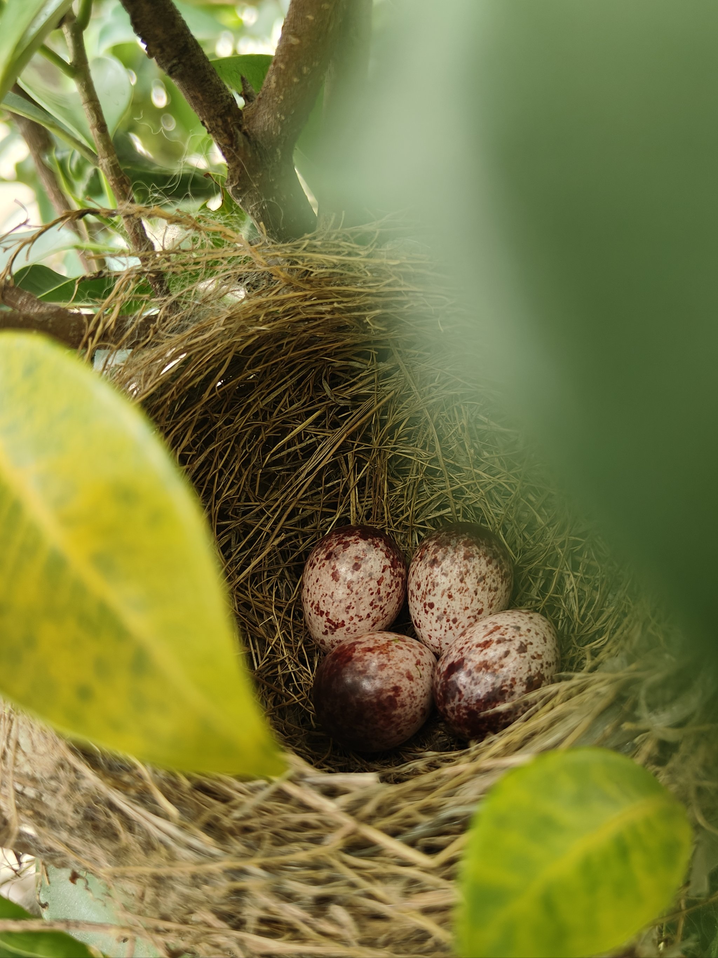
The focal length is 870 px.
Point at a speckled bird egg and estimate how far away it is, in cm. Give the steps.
Position in the image: (456, 582)
Edge pixels: (424, 642), (487, 529)
Apparent size = √((487 - 424)² + (642 - 529)²) = 129 px
True size ≈ 2.2 cm
Distance = focal length · true size / apparent size = 870 · 2.2 / 129 = 14.8 cm
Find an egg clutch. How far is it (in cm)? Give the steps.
Position in the image: (445, 628)
Edge pixels: (305, 616), (558, 658)
Apparent size = √((558 - 305)² + (658 - 616)²) = 256 px
True size ≈ 4.1 cm
Distance = focal length · true size / apparent size = 870 · 4.1 / 256 = 13.9 cm
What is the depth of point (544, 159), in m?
0.059
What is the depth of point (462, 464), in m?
0.158
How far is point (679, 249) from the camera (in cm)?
5.7
